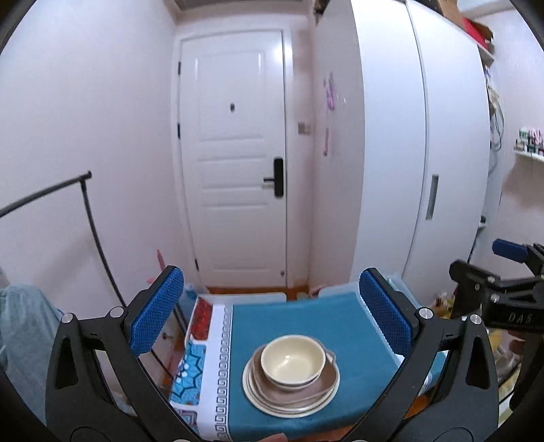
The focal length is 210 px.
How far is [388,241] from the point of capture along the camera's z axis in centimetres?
77.0

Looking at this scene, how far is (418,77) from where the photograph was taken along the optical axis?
577mm

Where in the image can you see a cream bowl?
[291,361]

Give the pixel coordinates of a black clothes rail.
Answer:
(88,217)

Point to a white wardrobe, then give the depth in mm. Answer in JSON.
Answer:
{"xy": [425, 152], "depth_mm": 672}

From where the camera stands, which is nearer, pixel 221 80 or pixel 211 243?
pixel 221 80

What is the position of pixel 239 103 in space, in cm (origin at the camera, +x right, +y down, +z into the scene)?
(-22.3, -72.9, 125.6)

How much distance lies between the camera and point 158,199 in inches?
45.10

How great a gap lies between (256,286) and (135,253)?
106.5 centimetres

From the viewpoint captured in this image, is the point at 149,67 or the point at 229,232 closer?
the point at 149,67

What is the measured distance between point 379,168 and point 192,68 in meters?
1.378

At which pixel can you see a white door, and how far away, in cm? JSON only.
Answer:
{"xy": [235, 152], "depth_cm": 135.5}

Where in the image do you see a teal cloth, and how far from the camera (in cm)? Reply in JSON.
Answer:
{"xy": [305, 317], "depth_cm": 52.0}

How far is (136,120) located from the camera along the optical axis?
84.2 centimetres

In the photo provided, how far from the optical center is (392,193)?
0.709 metres

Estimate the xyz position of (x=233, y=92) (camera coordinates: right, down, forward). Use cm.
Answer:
(-26.9, -81.3, 122.9)

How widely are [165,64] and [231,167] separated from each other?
91.0cm

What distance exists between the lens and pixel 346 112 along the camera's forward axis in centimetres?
77.0

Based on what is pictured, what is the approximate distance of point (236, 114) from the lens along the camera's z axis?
1.278 meters

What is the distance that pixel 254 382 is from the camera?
0.313 meters

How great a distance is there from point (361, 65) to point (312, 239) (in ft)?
3.809

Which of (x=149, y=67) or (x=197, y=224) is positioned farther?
(x=197, y=224)
